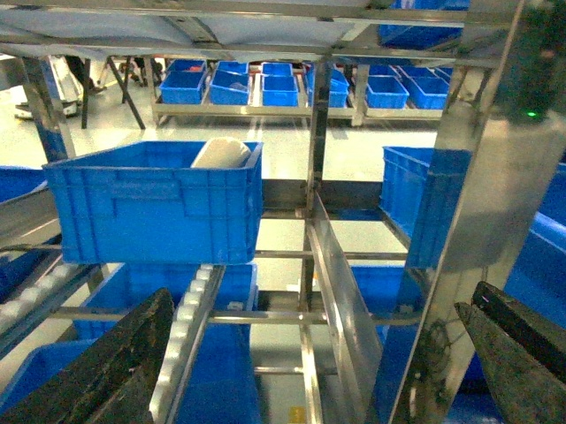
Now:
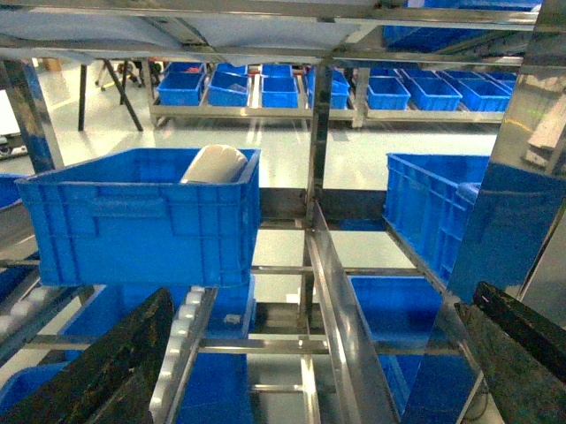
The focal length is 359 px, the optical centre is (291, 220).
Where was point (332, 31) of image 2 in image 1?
[331, 29]
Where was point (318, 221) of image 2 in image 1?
[318, 210]
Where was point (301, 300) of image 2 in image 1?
[301, 290]
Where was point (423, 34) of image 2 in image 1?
[415, 33]
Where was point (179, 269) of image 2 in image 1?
[190, 248]
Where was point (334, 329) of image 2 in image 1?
[333, 303]
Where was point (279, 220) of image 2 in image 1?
[281, 210]
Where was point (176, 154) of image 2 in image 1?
[183, 146]
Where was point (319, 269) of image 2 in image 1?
[319, 253]
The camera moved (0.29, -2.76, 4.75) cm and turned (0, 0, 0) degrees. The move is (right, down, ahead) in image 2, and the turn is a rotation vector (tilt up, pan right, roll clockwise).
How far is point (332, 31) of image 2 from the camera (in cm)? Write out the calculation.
Match in image 1: (331, 29)
Lens distortion: small
Corrected for the turn = (331, 29) rotated by (0, 0, 0) degrees = (331, 29)
Parallax in y = 29 - 31 = -2 px, too small to triangulate
Depth: about 38.8 cm
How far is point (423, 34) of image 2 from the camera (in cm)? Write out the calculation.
Match in image 1: (415, 33)
Lens distortion: small
Corrected for the turn = (415, 33) rotated by (0, 0, 0) degrees = (415, 33)
Parallax in x = 415 - 423 = -8 px, too small to triangulate
Depth: about 60.2 cm
